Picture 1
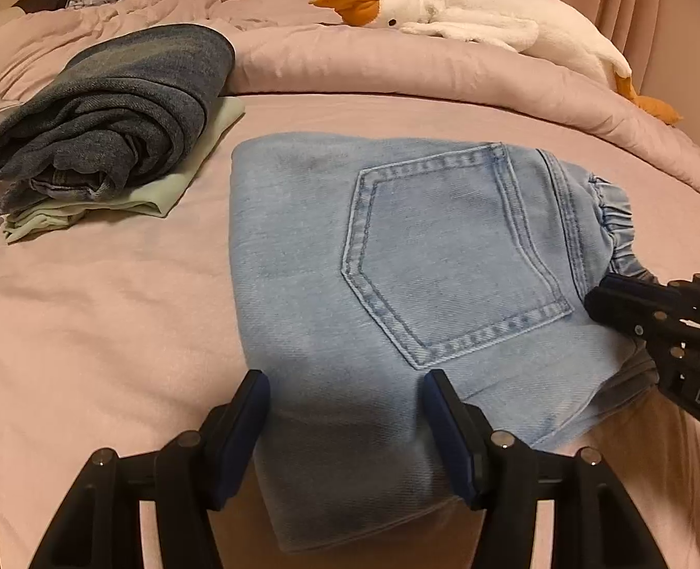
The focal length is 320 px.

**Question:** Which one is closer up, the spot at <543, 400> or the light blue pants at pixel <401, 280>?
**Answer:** spot at <543, 400>

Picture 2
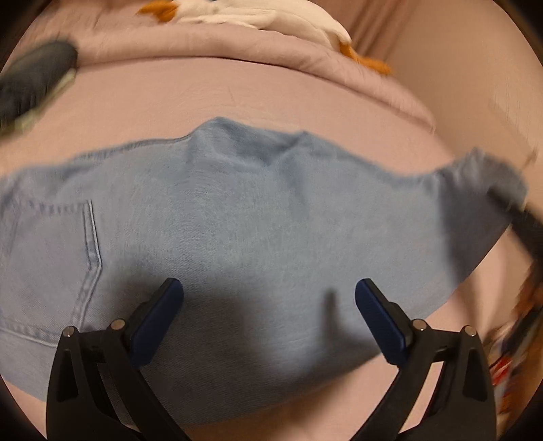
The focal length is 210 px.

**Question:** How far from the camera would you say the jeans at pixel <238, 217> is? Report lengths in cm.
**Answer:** 14.4

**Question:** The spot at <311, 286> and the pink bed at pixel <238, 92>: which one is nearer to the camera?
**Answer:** spot at <311, 286>

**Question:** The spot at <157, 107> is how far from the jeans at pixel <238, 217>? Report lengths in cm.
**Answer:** 19.0

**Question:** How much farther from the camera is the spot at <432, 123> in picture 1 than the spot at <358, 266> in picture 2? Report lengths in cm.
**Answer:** 14.6

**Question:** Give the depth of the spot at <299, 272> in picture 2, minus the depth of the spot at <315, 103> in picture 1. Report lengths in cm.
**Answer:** -18.5

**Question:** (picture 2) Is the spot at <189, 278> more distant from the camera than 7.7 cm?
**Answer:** Yes.

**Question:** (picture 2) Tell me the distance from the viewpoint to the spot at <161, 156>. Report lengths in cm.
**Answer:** 14.8

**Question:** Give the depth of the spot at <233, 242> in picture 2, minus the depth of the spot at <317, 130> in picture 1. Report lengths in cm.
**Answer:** -14.1

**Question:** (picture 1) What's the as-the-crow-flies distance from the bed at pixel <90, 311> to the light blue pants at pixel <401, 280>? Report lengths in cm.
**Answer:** 17.8

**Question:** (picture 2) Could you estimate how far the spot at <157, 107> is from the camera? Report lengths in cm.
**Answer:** 20.0

